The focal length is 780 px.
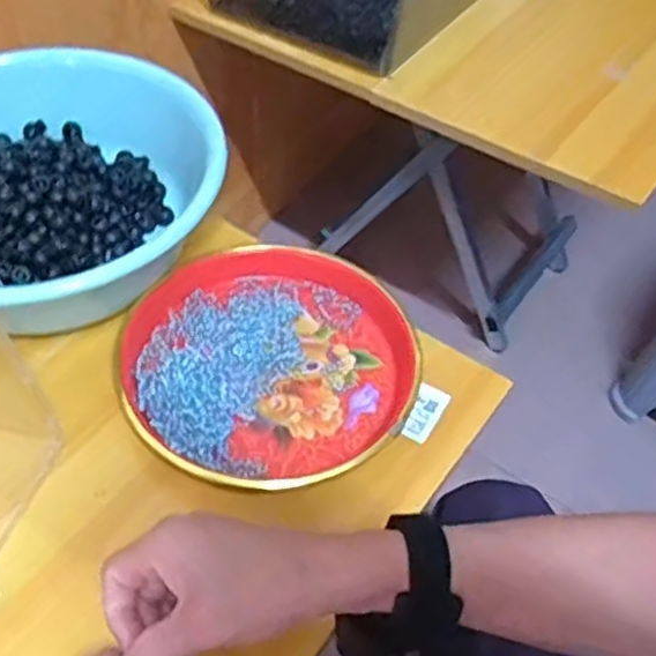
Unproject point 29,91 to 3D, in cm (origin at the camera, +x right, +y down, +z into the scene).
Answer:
(-26.5, -20.8, 67.8)

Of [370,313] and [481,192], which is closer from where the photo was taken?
[370,313]

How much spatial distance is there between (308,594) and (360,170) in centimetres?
106.5

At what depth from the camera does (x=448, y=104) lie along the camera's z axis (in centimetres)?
131.8

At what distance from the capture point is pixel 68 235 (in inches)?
24.79

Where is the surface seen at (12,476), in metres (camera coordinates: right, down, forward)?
(-0.229, 0.108, 0.542)

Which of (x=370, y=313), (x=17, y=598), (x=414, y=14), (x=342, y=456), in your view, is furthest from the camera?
(x=414, y=14)

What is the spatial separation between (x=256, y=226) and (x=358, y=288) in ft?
2.31

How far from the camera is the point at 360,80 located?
2.750ft

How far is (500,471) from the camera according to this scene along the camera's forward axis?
1.08 meters

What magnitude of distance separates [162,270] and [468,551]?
34.4 centimetres

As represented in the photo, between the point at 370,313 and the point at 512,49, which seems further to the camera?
the point at 512,49

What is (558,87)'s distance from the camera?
1.27 meters

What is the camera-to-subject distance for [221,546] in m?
0.38

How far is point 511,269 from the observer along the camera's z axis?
1355 mm

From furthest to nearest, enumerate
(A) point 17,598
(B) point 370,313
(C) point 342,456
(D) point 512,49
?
(D) point 512,49, (B) point 370,313, (C) point 342,456, (A) point 17,598

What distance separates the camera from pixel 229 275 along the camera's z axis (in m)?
0.63

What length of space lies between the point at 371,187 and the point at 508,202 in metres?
0.24

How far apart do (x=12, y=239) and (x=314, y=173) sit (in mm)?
847

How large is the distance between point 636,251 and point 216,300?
2.990 feet

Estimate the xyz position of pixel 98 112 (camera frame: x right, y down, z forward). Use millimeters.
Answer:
(-205, -192, 688)

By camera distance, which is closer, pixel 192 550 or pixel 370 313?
pixel 192 550

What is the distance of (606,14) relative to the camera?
1.16m
